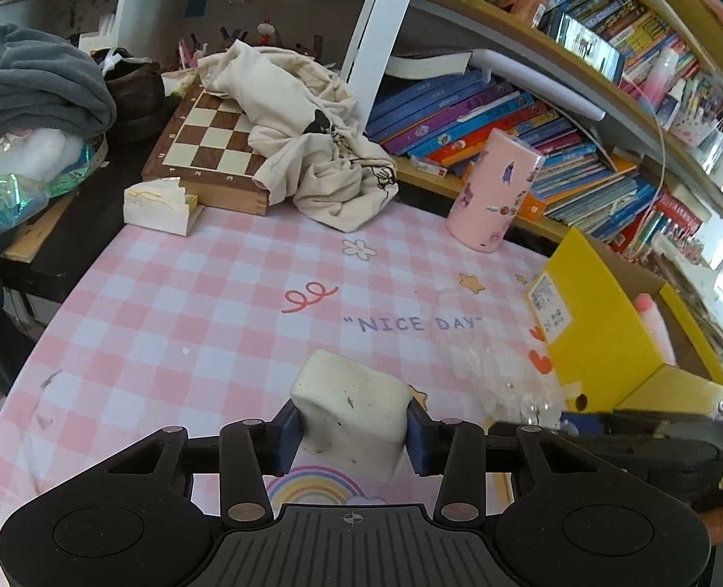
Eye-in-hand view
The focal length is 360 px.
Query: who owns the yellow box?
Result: i can't tell who owns it from the photo.
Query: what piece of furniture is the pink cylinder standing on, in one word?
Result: table
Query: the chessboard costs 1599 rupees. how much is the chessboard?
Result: the chessboard costs 1599 rupees.
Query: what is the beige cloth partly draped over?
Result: the checkered board
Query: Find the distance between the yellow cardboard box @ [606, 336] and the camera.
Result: 0.294 m.
